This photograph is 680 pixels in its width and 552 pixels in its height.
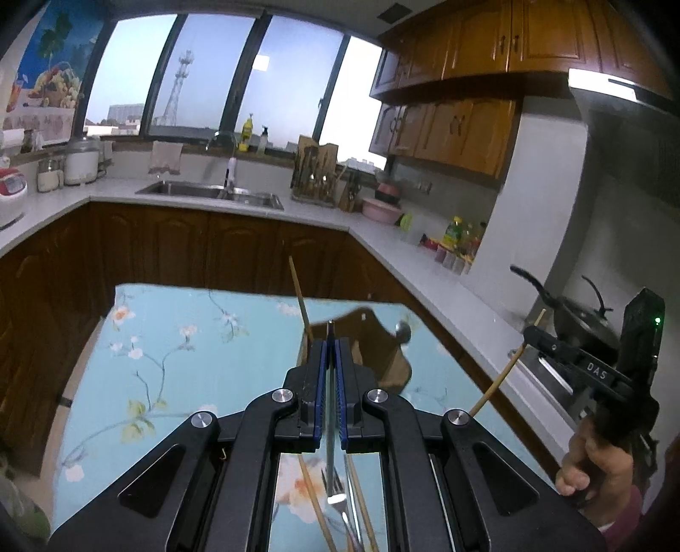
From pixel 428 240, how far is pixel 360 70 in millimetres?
1449

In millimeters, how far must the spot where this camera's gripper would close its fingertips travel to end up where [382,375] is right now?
264

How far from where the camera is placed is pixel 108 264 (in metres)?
1.048

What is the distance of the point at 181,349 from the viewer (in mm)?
405

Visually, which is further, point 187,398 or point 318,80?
point 318,80

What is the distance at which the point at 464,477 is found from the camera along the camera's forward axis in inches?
1.62

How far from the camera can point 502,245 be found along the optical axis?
825 mm

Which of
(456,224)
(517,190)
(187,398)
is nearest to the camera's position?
(187,398)

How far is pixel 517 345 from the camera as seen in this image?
627mm

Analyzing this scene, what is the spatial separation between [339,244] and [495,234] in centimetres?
80.4

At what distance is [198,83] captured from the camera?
4.298 ft

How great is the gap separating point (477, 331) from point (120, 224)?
1.561 meters

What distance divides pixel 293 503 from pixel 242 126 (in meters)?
1.822

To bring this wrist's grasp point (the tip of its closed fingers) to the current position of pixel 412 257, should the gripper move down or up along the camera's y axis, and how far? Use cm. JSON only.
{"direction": "up", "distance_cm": 13.3}

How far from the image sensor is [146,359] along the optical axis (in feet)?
1.154

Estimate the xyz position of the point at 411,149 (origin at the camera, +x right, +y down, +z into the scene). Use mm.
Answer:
(479, -743, 1317)

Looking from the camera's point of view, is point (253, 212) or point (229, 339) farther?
point (253, 212)

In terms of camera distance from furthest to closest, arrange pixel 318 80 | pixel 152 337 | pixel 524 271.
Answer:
pixel 318 80 > pixel 524 271 > pixel 152 337

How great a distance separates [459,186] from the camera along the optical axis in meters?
1.322

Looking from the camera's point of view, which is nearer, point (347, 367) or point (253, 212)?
point (347, 367)

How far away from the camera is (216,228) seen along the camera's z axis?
1.176m

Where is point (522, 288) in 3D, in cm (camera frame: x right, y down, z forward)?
(67.9, 3.1, 72.6)

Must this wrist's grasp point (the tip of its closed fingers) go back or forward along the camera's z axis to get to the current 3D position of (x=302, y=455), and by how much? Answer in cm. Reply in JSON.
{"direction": "forward", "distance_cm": 17.0}

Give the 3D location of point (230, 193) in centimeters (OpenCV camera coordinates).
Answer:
(-57.2, -50.5, 142.3)

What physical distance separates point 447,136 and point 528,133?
17.20 inches

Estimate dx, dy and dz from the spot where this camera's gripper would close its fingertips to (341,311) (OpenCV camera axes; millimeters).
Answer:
(36, 48, 535)

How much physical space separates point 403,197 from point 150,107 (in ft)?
6.637
